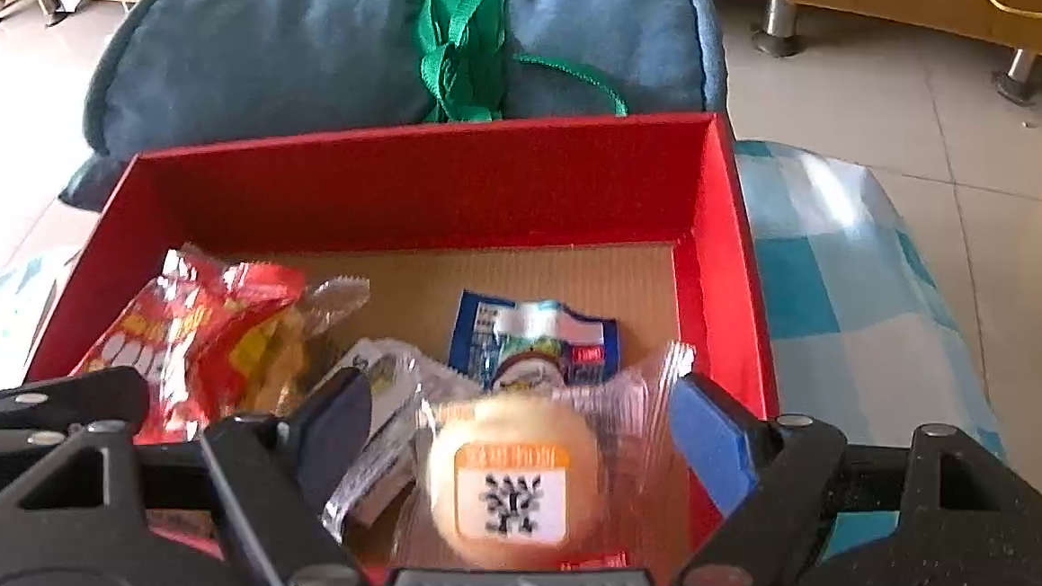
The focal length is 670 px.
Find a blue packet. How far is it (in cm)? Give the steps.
Location: (505, 343)
Opposite edges: (451, 337), (619, 357)
Size in pixels = √((619 - 451)² + (357 - 337)²) = 169 px
Real size ≈ 6.9 cm
Distance = focal length × real size / size in pixels = 670 × 6.9 / 169 = 27.4 cm
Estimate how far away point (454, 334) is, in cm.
27.4
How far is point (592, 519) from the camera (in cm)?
18.6
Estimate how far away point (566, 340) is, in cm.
27.1
